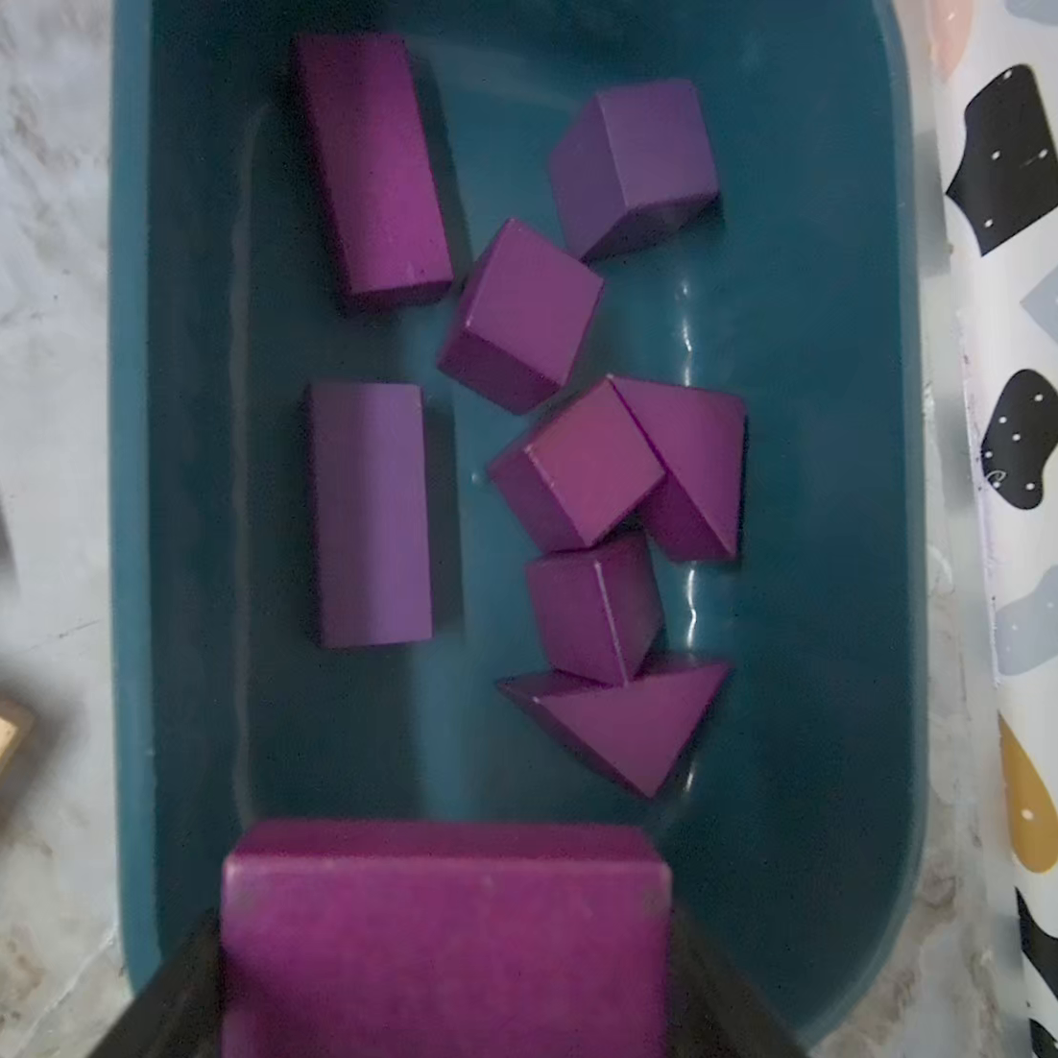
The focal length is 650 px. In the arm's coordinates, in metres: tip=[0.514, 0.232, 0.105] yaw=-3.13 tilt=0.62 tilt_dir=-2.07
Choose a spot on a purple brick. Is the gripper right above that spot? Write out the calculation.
Purple brick: pixel (443, 957)
Where the gripper would land: (449, 940)
Error right in the picture: about -0.005 m
Error up in the picture: about 0.003 m
Picture right, in the arm's axes = (cos(yaw), sin(yaw)) = (cos(-3.13), sin(-3.13)) = (-1.000, -0.012)
Picture up, in the arm's axes = (-sin(yaw), cos(yaw)) = (0.012, -1.000)
Move = error right * picture right + error up * picture up = -0.005 * (-1.000, -0.012) + 0.003 * (0.012, -1.000) = (0.005, -0.003) m
Goal = tip + move = (0.514, 0.232) + (0.005, -0.003) = (0.519, 0.229) m
Distance to move = sqrt(0.005^2 + (-0.003)^2) = 0.006 m
Lined up (within 0.02 m)? 0.006 < 0.02, so yes
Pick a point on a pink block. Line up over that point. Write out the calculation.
Pink block: pixel (577, 469)
Where the gripper would land: (449, 940)
Error right in the picture: about 0.048 m
Error up in the picture: about 0.078 m
Picture right, in the arm's axes = (cos(yaw), sin(yaw)) = (cos(-3.13), sin(-3.13)) = (-1.000, -0.012)
Picture up, in the arm's axes = (-sin(yaw), cos(yaw)) = (0.012, -1.000)
Move = error right * picture right + error up * picture up = 0.048 * (-1.000, -0.012) + 0.078 * (0.012, -1.000) = (-0.047, -0.079) m
Goal = tip + move = (0.514, 0.232) + (-0.047, -0.079) = (0.467, 0.153) m
Distance to move = sqrt((-0.047)^2 + (-0.079)^2) = 0.092 m
Already lined up (within 0.02 m)? 0.092 >= 0.02, so no
